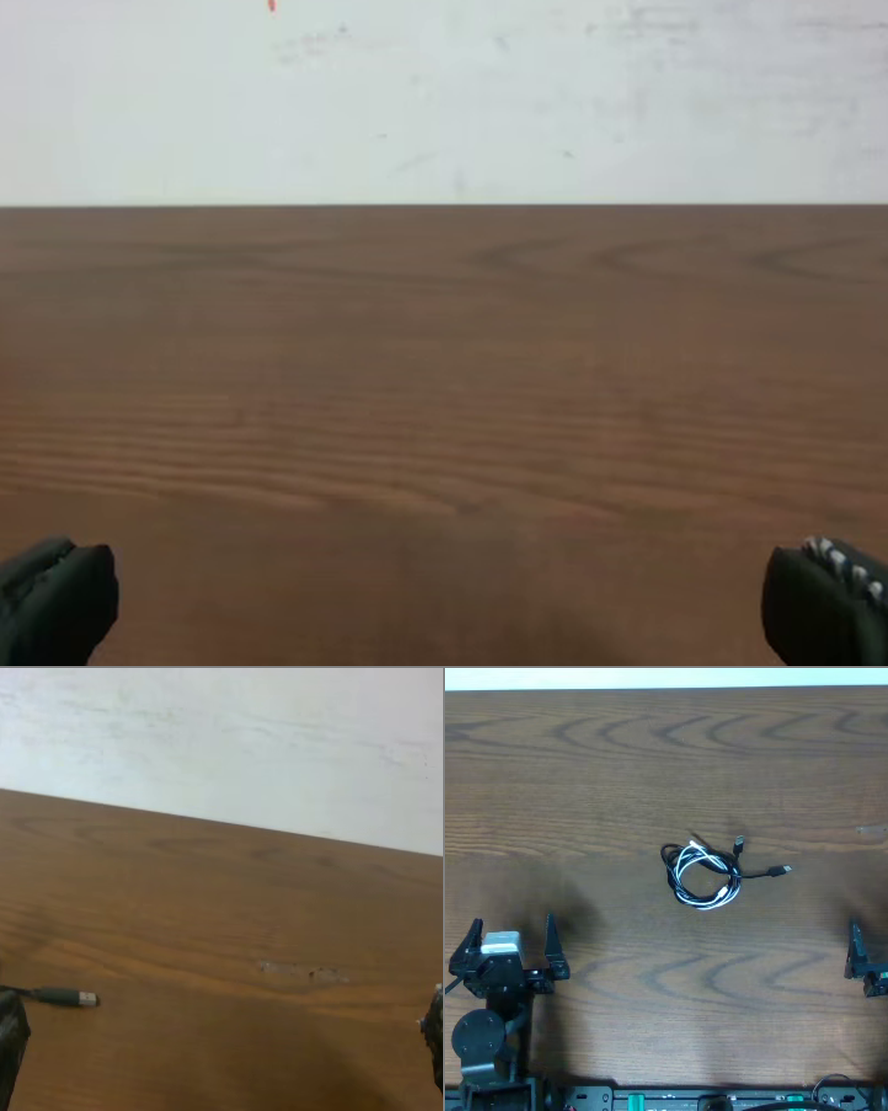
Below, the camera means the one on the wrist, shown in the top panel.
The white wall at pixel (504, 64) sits 55.2 centimetres from the camera.
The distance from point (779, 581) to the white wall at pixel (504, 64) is 52.0 centimetres.
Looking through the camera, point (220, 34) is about 55.5 centimetres away.
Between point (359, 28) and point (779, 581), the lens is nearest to point (779, 581).
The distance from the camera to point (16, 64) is 58.1 centimetres.
